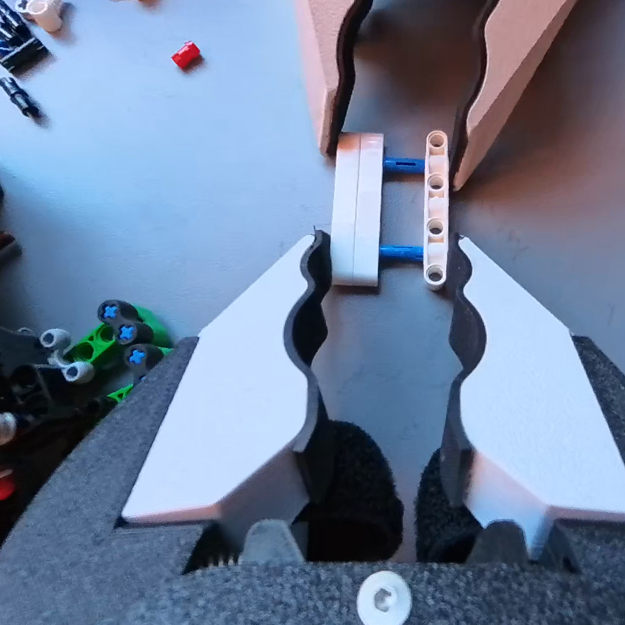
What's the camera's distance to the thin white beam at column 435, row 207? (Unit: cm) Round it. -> 15 cm
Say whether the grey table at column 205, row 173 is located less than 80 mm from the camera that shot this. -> no
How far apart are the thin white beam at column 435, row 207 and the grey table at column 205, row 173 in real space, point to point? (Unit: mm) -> 82 mm
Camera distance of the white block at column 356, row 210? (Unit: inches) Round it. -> 6 in
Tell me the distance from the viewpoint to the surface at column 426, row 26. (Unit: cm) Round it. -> 16 cm
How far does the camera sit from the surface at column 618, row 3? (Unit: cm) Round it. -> 15 cm
